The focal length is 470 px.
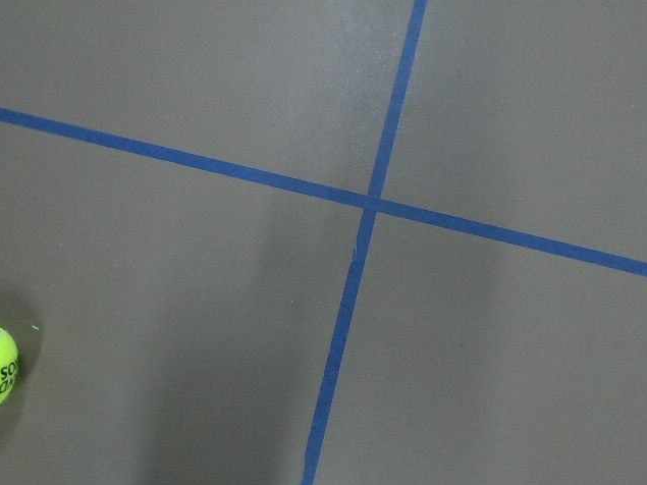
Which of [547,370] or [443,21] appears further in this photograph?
[443,21]

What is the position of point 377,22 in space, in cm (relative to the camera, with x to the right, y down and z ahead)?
(4.2, -17.3, 36.9)

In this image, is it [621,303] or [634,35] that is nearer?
[621,303]

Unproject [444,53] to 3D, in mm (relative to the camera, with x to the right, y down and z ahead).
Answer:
(94, -147, 365)

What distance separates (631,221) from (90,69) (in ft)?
1.39

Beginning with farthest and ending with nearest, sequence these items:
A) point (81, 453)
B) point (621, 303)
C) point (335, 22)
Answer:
point (335, 22)
point (621, 303)
point (81, 453)

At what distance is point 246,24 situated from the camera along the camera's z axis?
36.7 centimetres

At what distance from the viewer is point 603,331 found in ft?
1.09

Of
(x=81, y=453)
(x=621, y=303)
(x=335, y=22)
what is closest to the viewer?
(x=81, y=453)

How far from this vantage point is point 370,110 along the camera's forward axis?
0.36 meters

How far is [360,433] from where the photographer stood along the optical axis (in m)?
0.32

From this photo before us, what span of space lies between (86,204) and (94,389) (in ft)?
0.43

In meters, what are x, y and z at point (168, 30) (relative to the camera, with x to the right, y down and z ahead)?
(-0.121, -0.166, 0.365)

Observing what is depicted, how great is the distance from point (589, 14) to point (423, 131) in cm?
16.9

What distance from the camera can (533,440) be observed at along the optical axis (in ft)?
1.05

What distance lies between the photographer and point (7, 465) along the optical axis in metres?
0.31

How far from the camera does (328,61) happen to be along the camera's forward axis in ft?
1.19

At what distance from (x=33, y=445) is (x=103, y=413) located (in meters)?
0.05

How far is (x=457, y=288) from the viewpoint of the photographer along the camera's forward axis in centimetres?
33.7

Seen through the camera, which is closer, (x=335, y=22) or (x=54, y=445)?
(x=54, y=445)

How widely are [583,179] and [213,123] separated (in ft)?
0.92

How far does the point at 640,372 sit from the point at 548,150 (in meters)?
0.17

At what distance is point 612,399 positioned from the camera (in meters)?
0.33
